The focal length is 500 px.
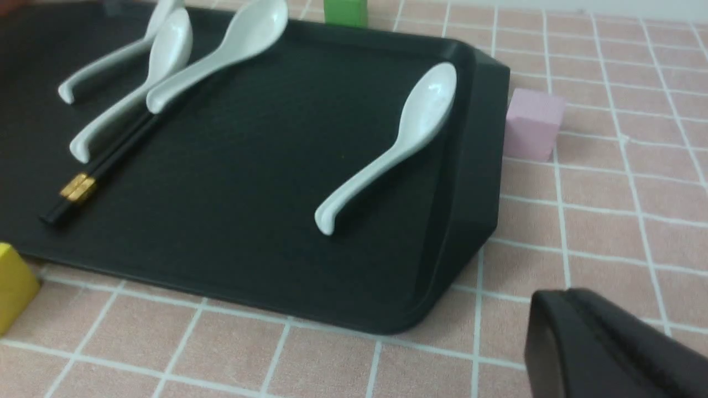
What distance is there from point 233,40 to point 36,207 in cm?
22.1

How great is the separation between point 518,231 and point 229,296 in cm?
18.3

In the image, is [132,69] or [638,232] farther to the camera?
[132,69]

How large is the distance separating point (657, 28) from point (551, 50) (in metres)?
0.134

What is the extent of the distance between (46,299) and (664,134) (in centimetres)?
44.9

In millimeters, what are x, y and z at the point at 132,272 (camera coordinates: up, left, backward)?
(-39, 124, -283)

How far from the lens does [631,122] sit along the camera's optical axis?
41.0 cm

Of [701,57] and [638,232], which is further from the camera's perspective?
[701,57]

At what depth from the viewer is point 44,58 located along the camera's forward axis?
463 millimetres

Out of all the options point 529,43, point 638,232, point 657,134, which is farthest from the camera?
point 529,43

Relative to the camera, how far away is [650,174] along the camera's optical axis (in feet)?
1.203

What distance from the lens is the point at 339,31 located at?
47.8cm

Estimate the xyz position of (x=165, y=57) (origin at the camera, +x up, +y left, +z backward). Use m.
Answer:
(0.125, 0.162, -0.432)

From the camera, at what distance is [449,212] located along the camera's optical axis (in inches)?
11.33

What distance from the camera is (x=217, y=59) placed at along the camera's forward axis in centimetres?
43.6

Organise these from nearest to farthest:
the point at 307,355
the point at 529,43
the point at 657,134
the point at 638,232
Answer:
1. the point at 307,355
2. the point at 638,232
3. the point at 657,134
4. the point at 529,43

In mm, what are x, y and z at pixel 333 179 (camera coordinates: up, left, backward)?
(17, 15, -351)

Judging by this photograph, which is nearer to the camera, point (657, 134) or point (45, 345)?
point (45, 345)

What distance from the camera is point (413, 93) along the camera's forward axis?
38.8 cm

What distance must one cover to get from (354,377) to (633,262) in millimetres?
187

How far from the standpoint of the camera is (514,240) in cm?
31.8

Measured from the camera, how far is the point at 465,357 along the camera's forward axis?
0.852 ft

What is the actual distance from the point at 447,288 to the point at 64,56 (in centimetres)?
41.7
